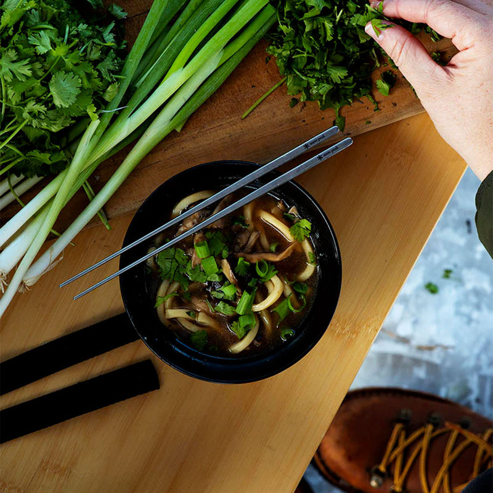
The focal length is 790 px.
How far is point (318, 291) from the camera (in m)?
0.565
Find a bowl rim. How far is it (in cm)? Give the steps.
Location: (238, 363)
Edge pixels: (214, 381), (260, 165)
Size in the image = sqrt((260 - 214)**2 + (381 - 165)**2) = 221 px
Physical size ~ 15.4 cm
Distance = focal length * physical size / size in the image = 790 * 15.4 / 221 = 55.0 cm
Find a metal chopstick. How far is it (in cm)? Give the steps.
Location: (233, 206)
Edge pixels: (76, 297), (352, 139)
Size in the image = sqrt((352 - 76)**2 + (297 - 139)**2) = 318 px
Physical size ~ 21.7 cm
Distance = focal length * physical size / size in the image = 790 * 21.7 / 318 = 53.9 cm
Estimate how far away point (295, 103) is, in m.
0.580
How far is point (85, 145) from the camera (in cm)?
54.9
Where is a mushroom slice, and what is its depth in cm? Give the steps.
Location: (268, 255)
Edge pixels: (236, 256), (292, 252)
Size in the image = sqrt((292 - 236)**2 + (256 - 252)**2) = 56 px
Physical size ~ 3.9 cm
Distance = focal length * physical size / size in the image = 790 * 3.9 / 56 = 55.0 cm
